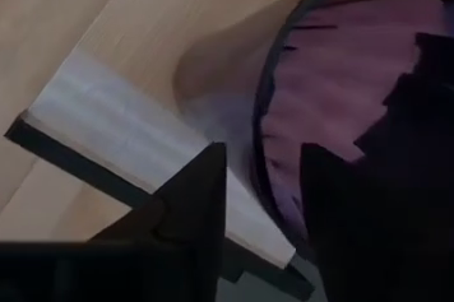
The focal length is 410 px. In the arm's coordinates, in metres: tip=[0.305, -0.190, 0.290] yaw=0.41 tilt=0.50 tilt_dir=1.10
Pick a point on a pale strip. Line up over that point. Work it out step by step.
Pale strip: pixel (135, 136)
Going straight down, the gripper lands at: (147, 116)
Gap right in the picture ≈ -0.006 m
Gap up in the picture ≈ -0.012 m
Picture right, in the arm's axes = (cos(yaw), sin(yaw)) = (cos(0.41), sin(0.41)) = (0.917, 0.399)
Picture up, in the arm's axes = (-sin(yaw), cos(yaw)) = (-0.399, 0.917)
Move = gap right × picture right + gap up × picture up = -0.006 × (0.917, 0.399) + (-0.012) × (-0.399, 0.917) = (-0.001, -0.013) m
Target = tip + move = (0.305, -0.190) + (-0.001, -0.013) = (0.304, -0.203) m
Length of the move = √((-0.001)² + (-0.013)²) = 0.013 m
Lined up before the move (within 0.02 m)? 0.013 < 0.02, so yes
